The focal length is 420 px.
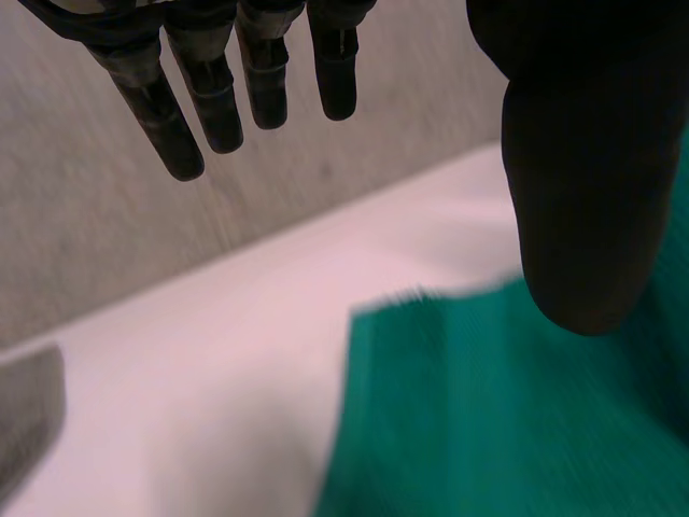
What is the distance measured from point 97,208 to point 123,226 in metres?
0.04

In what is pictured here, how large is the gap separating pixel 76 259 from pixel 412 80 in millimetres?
662

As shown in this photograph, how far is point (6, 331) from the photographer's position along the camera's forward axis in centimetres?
54.7

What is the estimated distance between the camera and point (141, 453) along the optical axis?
0.927 ft

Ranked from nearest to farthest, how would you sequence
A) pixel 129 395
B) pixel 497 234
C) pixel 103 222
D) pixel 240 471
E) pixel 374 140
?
pixel 240 471 → pixel 129 395 → pixel 497 234 → pixel 103 222 → pixel 374 140

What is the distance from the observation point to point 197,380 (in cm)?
35.0

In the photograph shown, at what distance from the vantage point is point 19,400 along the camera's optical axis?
375 millimetres

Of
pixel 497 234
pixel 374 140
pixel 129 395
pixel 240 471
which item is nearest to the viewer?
pixel 240 471

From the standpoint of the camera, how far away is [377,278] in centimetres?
43.8

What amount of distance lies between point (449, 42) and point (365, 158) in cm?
31.5

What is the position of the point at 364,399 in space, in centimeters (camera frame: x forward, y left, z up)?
(27.7, -1.2, -9.0)

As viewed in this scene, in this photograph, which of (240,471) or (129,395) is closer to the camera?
(240,471)

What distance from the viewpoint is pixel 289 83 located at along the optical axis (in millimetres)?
693

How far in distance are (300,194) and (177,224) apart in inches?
8.42

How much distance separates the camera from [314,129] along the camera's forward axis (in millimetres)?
733

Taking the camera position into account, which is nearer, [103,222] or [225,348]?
[225,348]

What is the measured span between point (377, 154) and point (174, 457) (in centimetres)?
65.9

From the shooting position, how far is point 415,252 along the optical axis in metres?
0.48

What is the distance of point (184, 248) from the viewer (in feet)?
2.13

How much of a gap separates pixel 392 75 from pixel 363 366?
0.66 m

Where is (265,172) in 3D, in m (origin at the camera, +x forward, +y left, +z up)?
(0.699, 0.133, 0.148)

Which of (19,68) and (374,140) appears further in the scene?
(374,140)

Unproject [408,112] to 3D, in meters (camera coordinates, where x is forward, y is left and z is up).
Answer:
(0.835, -0.125, 0.296)
